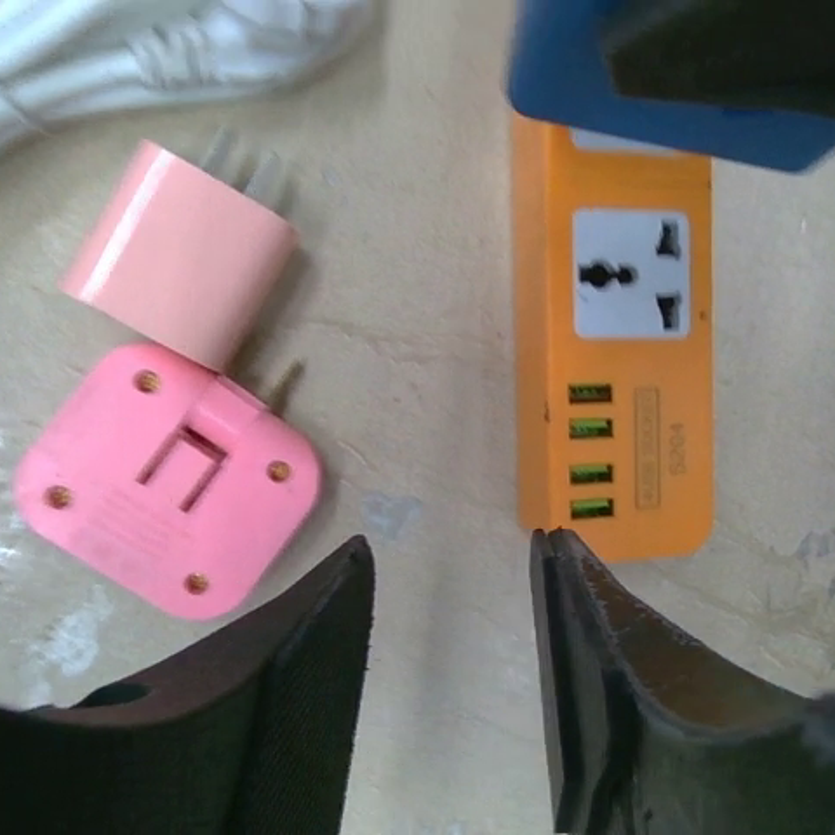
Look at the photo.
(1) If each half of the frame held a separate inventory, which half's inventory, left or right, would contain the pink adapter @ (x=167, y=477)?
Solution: Left.
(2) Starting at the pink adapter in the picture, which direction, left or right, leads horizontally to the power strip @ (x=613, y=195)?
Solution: Right.
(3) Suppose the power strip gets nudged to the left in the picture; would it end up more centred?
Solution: Yes.
